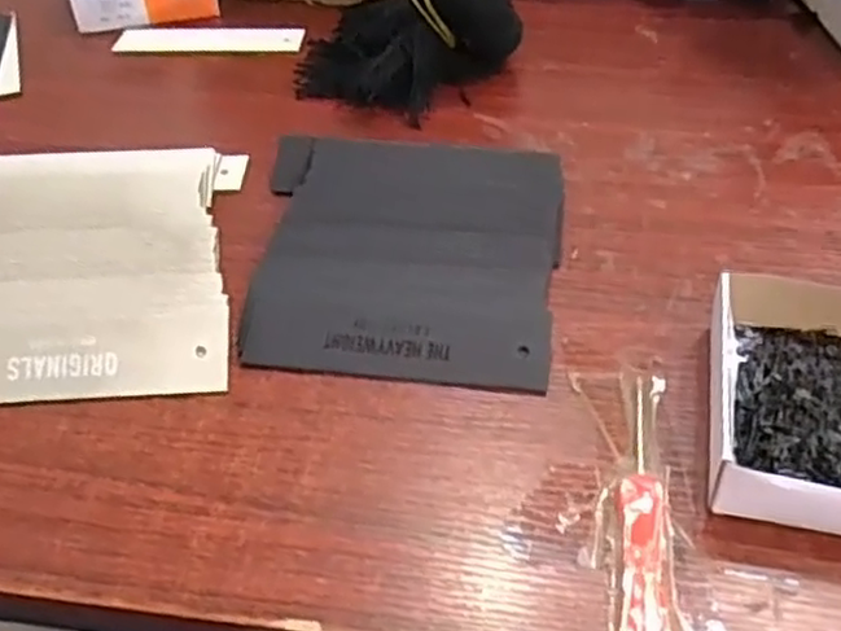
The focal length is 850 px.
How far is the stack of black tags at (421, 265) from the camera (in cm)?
38.7
